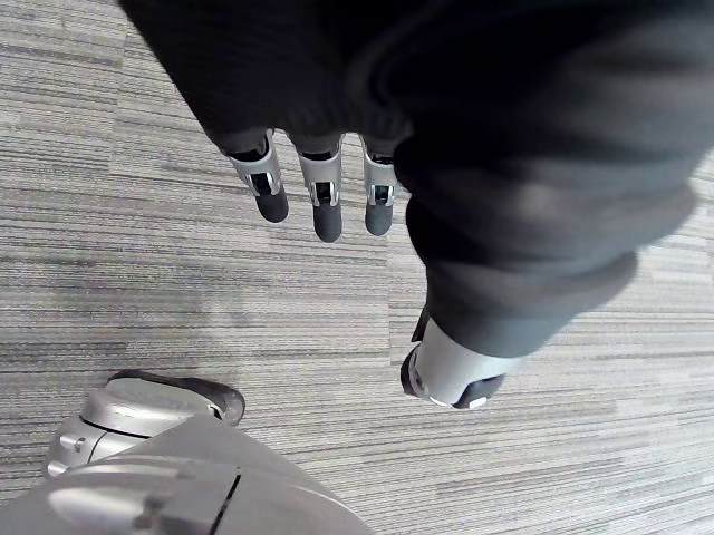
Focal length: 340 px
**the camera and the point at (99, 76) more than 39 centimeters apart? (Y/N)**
Y

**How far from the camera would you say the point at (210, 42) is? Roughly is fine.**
7 centimeters

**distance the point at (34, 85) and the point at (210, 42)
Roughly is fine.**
65 centimeters

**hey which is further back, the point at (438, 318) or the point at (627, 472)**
the point at (627, 472)

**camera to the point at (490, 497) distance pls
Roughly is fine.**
62 centimeters

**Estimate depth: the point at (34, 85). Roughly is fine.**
47 centimeters

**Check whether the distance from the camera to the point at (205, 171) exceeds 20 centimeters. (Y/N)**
Y

